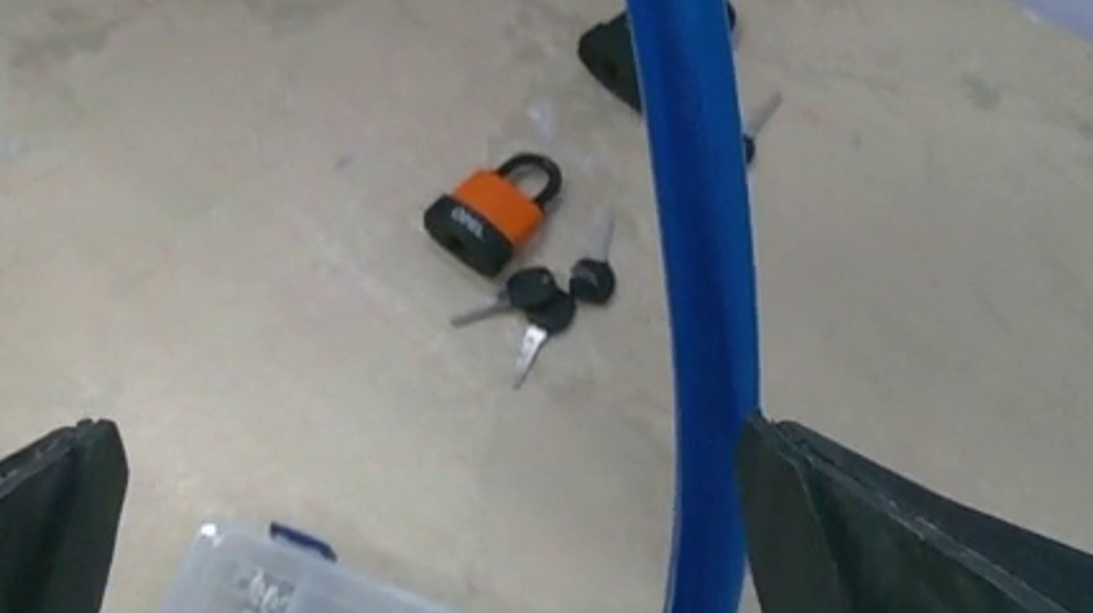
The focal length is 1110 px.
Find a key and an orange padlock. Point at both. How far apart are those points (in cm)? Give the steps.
Key: pixel (527, 292), depth ≈ 54.1 cm
Orange padlock: pixel (483, 220), depth ≈ 54.4 cm
Difference in the image plane ≈ 4.1 cm
Depth difference = 54.4 - 54.1 = 0.3 cm
Total distance = sqrt(difference in the image plane^2 + depth difference^2) = sqrt(4.1^2 + 0.3^2) = 4.1 cm
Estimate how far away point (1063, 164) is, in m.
0.572
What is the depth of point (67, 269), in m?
0.571
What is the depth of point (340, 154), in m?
0.600
